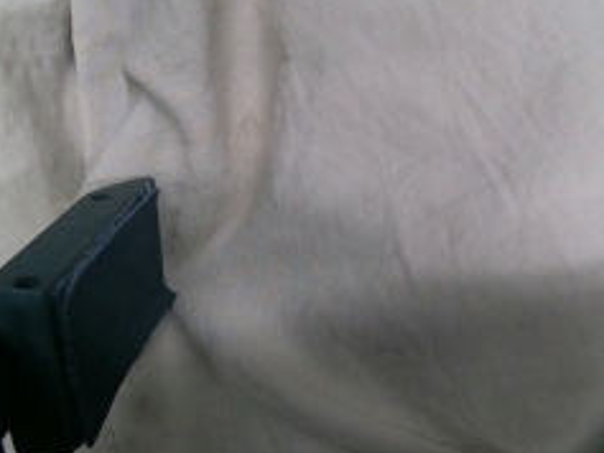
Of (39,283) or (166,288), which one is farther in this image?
(166,288)

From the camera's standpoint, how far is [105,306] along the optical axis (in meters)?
0.081

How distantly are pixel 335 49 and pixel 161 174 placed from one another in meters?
0.038

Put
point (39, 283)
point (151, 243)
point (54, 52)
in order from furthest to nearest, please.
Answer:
point (54, 52) > point (151, 243) > point (39, 283)

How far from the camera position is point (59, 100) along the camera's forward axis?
11.7 centimetres

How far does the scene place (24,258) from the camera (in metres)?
0.078

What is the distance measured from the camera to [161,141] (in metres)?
0.100

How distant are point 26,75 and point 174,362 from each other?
6.7 centimetres

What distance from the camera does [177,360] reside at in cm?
9.7

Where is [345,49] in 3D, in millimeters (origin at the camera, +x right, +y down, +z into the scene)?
(7, -28, 86)

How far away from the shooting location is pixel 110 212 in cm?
8.9

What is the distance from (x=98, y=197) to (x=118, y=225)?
0.045 feet

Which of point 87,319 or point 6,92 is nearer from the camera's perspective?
point 87,319

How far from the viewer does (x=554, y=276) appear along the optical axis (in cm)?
7.9

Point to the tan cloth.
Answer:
(363, 164)

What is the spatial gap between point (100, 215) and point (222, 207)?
20 millimetres

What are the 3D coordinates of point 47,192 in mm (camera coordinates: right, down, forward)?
(-52, -7, 114)

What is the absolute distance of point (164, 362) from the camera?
0.319 feet
